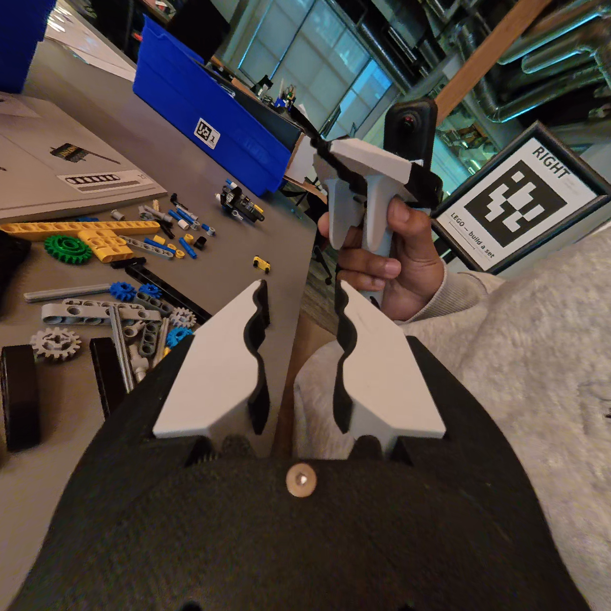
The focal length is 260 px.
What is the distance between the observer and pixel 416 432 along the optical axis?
0.063m

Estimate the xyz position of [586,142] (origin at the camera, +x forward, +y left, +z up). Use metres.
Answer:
(2.413, -2.640, 1.532)

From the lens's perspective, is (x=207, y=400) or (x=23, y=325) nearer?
(x=207, y=400)

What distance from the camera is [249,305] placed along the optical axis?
0.357 feet

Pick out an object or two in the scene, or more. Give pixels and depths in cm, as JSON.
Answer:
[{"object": "green gear", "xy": [67, 248], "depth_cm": 15.6}, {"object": "grey table", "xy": [231, 251], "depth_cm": 29.9}, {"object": "blue bin", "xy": [211, 132], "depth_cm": 45.4}, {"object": "small built assembly", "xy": [239, 205], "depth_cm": 37.2}, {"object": "yellow beam", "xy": [79, 227], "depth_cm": 17.1}, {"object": "framed marker sign", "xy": [516, 205], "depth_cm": 64.9}]

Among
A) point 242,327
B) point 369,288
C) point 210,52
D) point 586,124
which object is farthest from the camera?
point 586,124

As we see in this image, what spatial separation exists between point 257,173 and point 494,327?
45.2 cm

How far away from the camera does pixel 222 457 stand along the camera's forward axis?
0.207 feet

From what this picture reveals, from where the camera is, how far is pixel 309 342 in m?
0.286

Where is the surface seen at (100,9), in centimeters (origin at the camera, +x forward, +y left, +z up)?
(184.4, 147.5, 213.0)

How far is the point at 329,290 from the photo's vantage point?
8.110ft

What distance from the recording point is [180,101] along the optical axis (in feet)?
1.422

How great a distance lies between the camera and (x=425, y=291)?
239mm

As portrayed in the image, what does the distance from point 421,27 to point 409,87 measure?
38.01 inches

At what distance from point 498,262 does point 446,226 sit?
6.44 inches

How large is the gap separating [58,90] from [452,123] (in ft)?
20.332

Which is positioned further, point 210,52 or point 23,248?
point 210,52

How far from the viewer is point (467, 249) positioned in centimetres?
70.9
